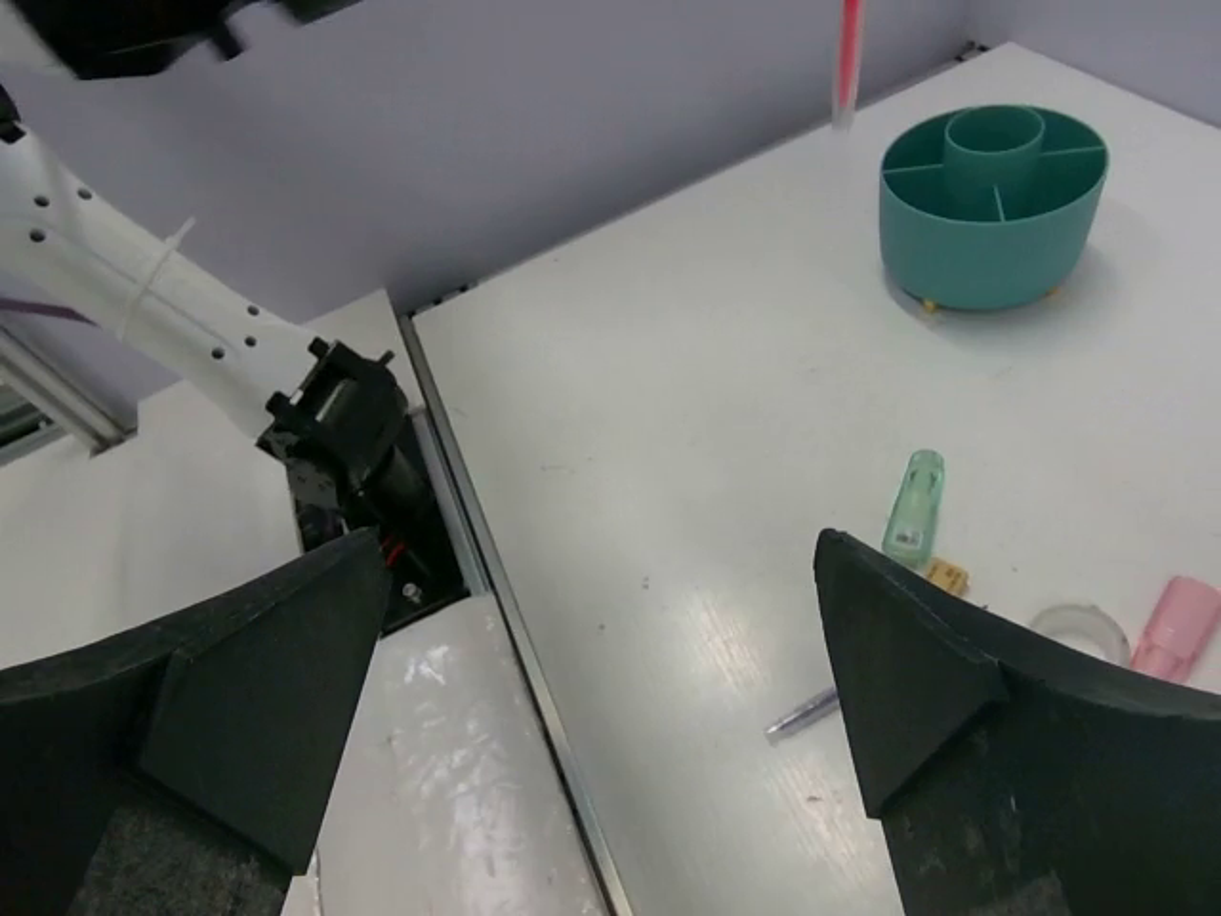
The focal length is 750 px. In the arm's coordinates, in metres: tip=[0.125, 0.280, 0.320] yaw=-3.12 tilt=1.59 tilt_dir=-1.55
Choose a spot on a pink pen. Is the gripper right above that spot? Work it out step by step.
Pink pen: at (1179, 628)
Where the gripper would land: (765, 880)
Offset right in the image ≈ 0.228 m
Offset up in the image ≈ 0.104 m
Image right, in the arm's axes = (cos(yaw), sin(yaw)) = (cos(-3.12), sin(-3.12)) = (-1.000, -0.022)
Image up, in the arm's axes = (-sin(yaw), cos(yaw)) = (0.022, -1.000)
Move = offset right × image right + offset up × image up = 0.228 × (-1.000, -0.022) + 0.104 × (0.022, -1.000) = (-0.226, -0.109) m
Target = tip + move = (0.125, 0.280) + (-0.226, -0.109) = (-0.101, 0.171) m
Distance to move = √((-0.226)² + (-0.109)²) = 0.251 m
Lined up (within 0.02 m)? 0.251 ≥ 0.02, so no
